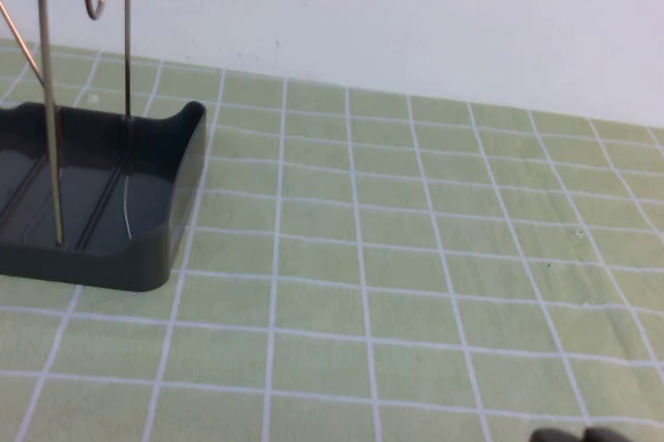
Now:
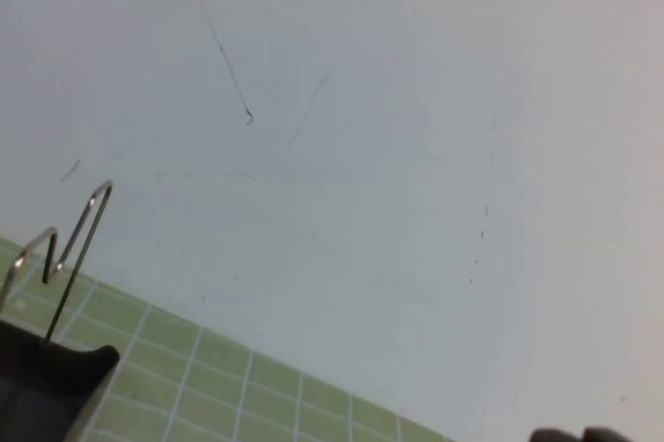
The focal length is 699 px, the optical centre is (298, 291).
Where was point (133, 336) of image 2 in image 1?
[216, 102]
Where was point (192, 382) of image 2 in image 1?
[292, 129]
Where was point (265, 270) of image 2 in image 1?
out of view
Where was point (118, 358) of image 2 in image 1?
[205, 112]
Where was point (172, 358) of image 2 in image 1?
[264, 112]
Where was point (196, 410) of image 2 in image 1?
[304, 152]
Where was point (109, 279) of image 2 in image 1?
[174, 56]
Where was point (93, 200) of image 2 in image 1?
out of view
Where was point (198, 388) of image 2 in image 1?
[300, 133]
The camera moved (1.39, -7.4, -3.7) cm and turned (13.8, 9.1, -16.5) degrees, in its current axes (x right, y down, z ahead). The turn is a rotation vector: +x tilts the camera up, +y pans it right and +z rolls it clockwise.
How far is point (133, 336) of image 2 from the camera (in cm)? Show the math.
Match in image 1: (216, 102)
Lens distortion: small
Without the rotation = (216, 102) rotated by (-13.8, -9.1, 16.5) degrees = (140, 239)
Parallax in y = 239 - 336 = -97 px
Pixels from centre = 239 - 291 = -52 px
Depth = (focal length · move down - pixels from centre · move ahead) / parallax = (699 · (-7.4) - (-52) · (-3.7)) / (-97) = (-5172.6 - 192.4) / (-97) = -5365 / (-97) = 55.3 cm
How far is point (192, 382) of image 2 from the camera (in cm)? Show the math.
Match in image 1: (292, 129)
Lens distortion: small
Without the rotation = (292, 129) rotated by (-13.8, -9.1, 16.5) degrees = (204, 287)
Parallax in y = 287 - 382 = -95 px
Pixels from centre = 287 - 291 = -4 px
Depth = (focal length · move down - pixels from centre · move ahead) / parallax = (699 · (-7.4) - (-4) · (-3.7)) / (-95) = (-5172.6 - 14.8) / (-95) = -5187.4 / (-95) = 54.6 cm
